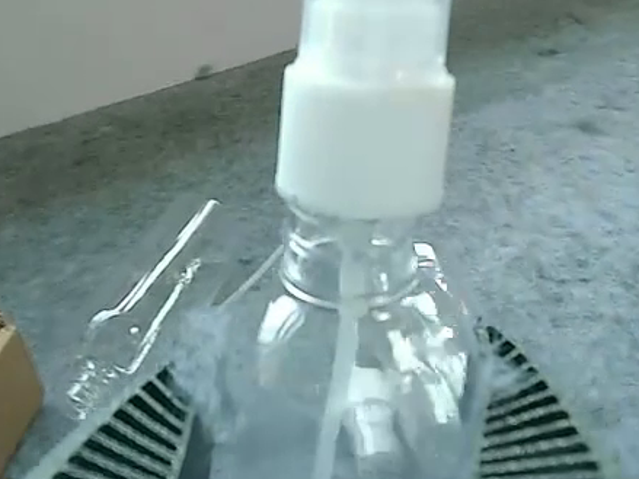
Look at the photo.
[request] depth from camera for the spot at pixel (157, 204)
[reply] Approx. 36.1 cm.
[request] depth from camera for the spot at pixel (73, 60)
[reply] Approx. 43.1 cm.
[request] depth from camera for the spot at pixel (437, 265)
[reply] Approx. 30.4 cm.
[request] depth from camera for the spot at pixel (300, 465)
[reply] Approx. 11.2 cm.
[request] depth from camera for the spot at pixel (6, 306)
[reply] Approx. 30.1 cm.
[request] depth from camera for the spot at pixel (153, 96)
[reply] Approx. 46.1 cm.
